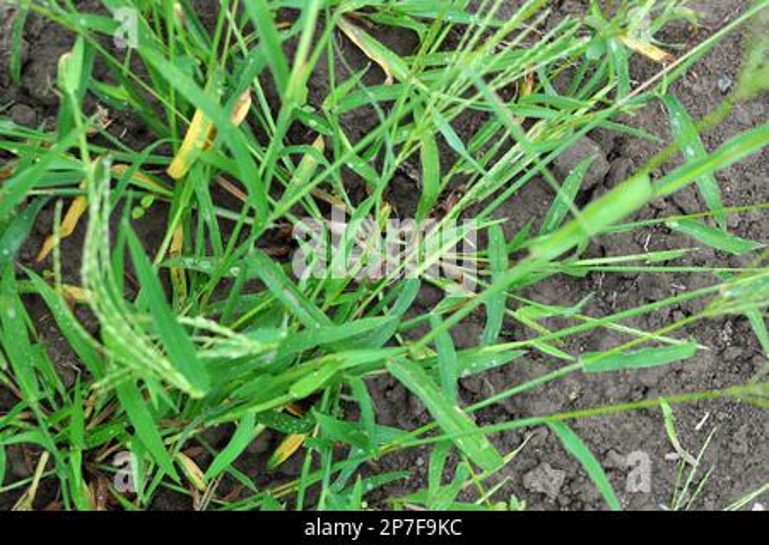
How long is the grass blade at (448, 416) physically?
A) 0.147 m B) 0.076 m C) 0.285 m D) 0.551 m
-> B
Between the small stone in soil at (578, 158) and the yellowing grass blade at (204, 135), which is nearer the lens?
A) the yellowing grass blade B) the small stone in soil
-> A
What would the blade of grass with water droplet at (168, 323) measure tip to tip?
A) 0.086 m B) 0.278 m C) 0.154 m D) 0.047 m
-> A
